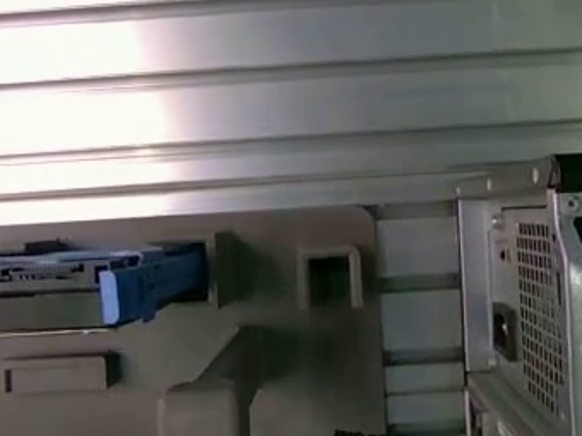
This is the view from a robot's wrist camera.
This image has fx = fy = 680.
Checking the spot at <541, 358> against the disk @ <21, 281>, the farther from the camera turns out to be the spot at <541, 358>.
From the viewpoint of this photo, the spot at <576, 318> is 19.2 centimetres away.
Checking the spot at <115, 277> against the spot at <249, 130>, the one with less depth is the spot at <115, 277>.
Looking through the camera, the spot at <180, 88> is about 37.5 centimetres away.
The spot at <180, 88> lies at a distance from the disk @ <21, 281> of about 18.1 centimetres.
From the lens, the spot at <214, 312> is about 36.8 centimetres away.
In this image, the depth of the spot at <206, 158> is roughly 37.5 centimetres.
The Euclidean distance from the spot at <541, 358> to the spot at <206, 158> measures 20.4 centimetres.
